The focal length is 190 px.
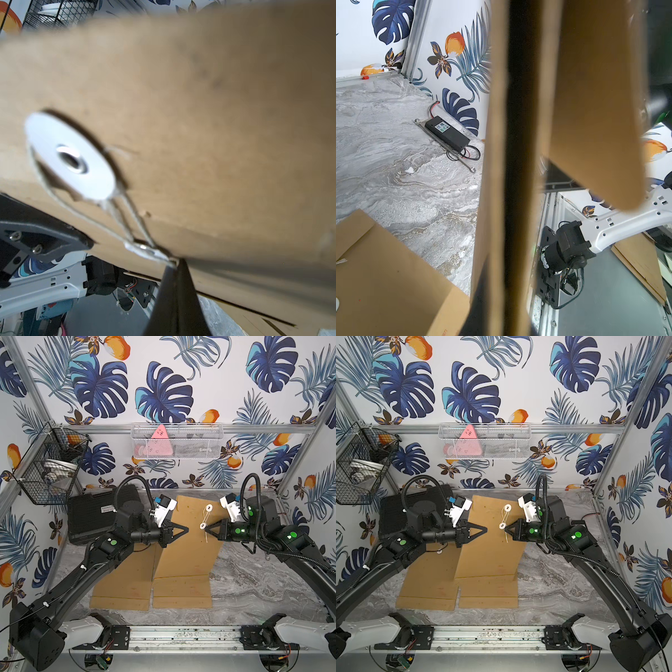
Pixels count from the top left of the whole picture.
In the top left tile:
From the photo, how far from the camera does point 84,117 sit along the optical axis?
0.038 meters

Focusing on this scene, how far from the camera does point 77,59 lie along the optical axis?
1.27 inches

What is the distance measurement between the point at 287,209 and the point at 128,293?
0.606 metres

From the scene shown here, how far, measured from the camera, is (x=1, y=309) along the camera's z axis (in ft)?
1.240

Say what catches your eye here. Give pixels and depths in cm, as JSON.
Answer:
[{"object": "file bag", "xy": [237, 131], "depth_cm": 3.2}]

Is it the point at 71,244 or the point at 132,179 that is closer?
the point at 132,179

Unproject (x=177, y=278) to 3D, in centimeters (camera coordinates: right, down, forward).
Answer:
(0.4, 4.3, 7.9)

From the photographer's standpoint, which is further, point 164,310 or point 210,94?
point 164,310

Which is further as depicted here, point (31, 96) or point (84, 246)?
point (84, 246)

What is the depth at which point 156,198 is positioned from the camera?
52 mm

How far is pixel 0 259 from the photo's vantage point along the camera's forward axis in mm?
160

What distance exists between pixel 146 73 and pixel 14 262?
20.8 cm

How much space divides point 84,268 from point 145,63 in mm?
541

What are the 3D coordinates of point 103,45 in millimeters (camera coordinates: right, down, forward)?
(-10, -18, 30)

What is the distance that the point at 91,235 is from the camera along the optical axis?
0.394 ft

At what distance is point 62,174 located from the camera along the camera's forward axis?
0.053 meters

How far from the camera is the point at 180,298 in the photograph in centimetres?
6.9
